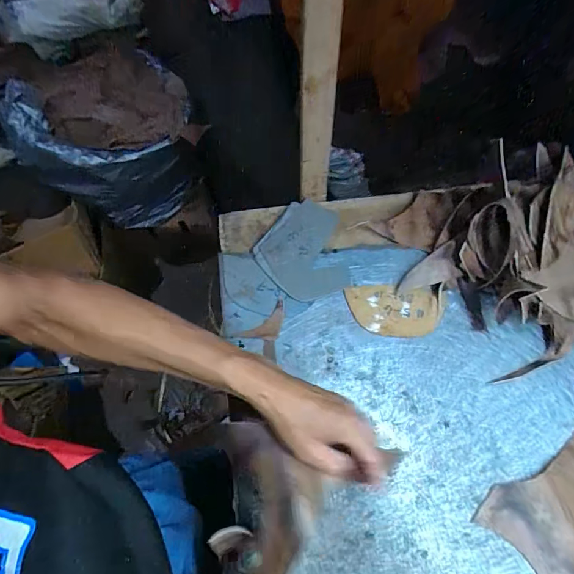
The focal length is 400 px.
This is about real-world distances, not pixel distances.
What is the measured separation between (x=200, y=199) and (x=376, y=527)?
107.5 centimetres

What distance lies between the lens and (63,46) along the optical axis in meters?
1.139

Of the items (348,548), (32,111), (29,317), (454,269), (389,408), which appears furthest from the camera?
(32,111)

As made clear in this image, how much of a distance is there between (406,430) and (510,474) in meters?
0.117

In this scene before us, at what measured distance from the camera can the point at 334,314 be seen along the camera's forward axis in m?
0.513

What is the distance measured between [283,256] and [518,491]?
38.0cm

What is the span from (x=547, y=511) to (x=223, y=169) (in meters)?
1.052

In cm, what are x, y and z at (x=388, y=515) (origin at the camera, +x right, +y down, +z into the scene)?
(10.6, 24.1, 41.5)

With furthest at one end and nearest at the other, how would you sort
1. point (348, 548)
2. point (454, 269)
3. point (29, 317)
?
point (454, 269) > point (348, 548) > point (29, 317)

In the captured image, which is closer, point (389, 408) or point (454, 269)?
point (389, 408)

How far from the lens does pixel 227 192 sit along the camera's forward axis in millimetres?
1258

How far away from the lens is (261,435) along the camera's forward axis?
1.268 ft

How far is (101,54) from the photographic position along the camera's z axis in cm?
106.9

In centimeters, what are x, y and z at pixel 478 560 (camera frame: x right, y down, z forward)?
(19.4, 27.7, 39.7)

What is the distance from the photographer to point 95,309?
1.111 ft

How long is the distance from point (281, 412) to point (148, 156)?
92.2cm

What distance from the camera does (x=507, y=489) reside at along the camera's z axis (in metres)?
0.423

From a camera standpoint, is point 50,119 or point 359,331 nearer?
point 359,331

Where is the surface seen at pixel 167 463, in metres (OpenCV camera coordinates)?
(-0.143, 0.212, 0.479)

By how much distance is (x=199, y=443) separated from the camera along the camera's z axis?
491 mm

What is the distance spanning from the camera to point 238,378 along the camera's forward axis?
36.2cm

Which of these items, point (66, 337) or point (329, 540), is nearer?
point (66, 337)

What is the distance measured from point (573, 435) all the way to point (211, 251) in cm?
116.4
